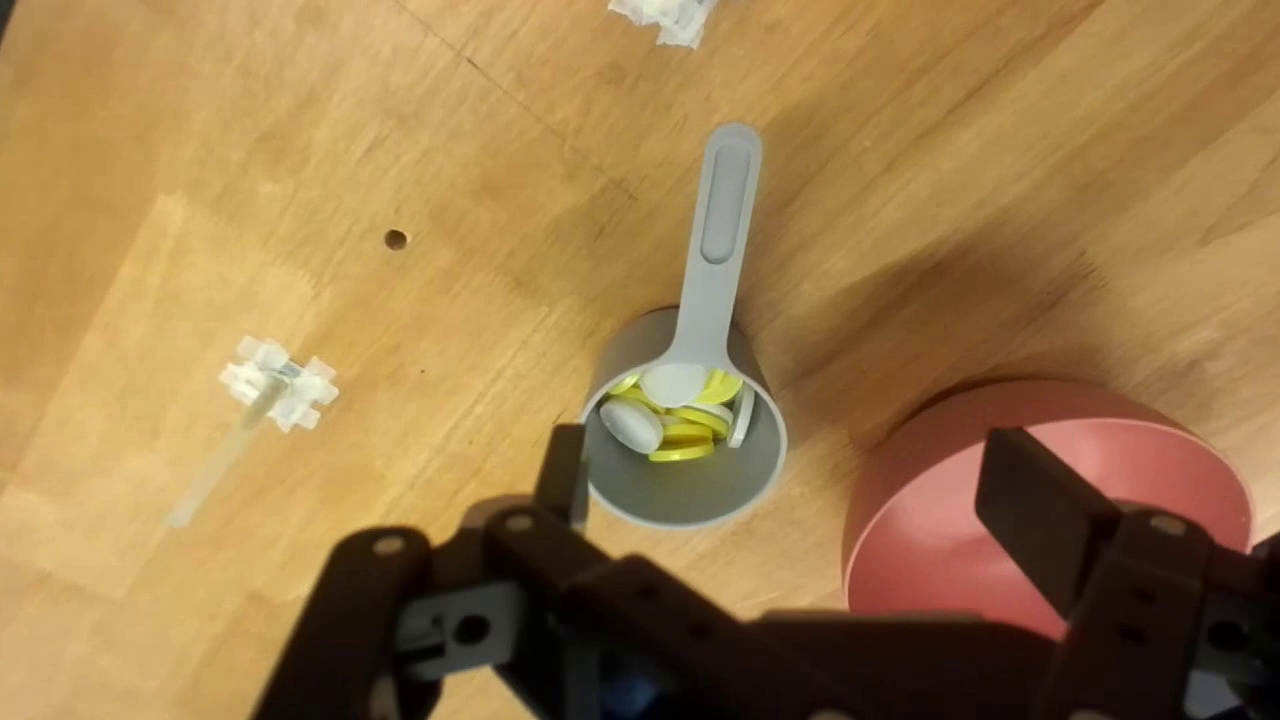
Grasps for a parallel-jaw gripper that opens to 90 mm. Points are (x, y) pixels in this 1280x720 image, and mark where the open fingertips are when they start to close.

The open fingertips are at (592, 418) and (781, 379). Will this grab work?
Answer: Yes

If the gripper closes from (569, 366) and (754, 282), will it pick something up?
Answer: Yes

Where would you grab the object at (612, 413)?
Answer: [[578, 373], [791, 375]]

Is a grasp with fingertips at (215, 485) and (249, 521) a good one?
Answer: No

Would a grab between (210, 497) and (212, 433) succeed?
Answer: Yes

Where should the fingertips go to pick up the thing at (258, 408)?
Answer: [[176, 452], [236, 496]]

